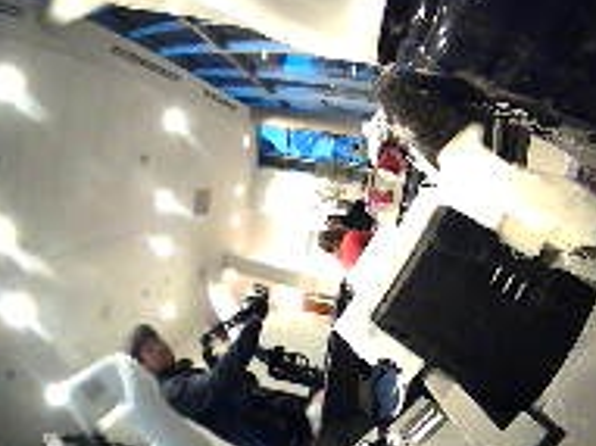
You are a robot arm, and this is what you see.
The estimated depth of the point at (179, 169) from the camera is 4335 millimetres.
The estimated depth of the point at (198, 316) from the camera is 5567 millimetres.
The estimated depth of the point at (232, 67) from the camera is 4058 millimetres.
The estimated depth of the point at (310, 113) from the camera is 5858 millimetres.
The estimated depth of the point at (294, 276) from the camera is 6410 millimetres.
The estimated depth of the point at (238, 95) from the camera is 5428 millimetres.
